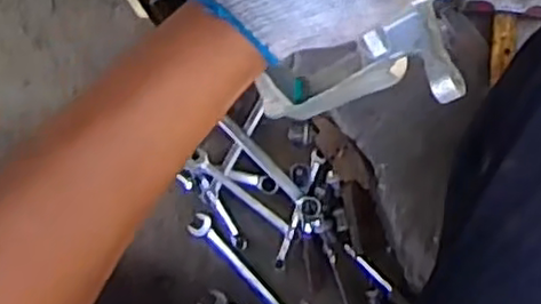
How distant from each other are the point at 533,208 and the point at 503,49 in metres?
0.32

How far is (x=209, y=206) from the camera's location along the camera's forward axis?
3.466 feet

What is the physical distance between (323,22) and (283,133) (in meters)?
0.67

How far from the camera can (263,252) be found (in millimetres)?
1059

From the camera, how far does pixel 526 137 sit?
735 mm

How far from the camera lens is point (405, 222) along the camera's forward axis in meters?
1.02

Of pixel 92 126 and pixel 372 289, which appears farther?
pixel 372 289

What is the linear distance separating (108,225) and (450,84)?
7.62 inches

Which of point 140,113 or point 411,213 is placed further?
point 411,213

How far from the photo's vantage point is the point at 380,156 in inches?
39.90

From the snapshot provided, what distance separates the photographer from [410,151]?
1008 millimetres

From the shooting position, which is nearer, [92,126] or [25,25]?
[92,126]

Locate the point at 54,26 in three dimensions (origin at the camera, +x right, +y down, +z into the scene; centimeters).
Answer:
(-29.8, -17.4, 109.2)

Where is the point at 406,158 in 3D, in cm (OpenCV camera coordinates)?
(17.8, 0.8, 101.0)

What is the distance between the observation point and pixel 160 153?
396mm

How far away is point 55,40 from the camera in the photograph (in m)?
1.10

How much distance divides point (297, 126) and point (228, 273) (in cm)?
21.7

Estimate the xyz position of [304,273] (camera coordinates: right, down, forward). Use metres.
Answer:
(0.047, 0.162, 1.055)

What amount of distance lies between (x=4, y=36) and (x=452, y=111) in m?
0.62

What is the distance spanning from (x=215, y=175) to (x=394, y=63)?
0.61m

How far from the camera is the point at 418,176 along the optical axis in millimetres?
1015
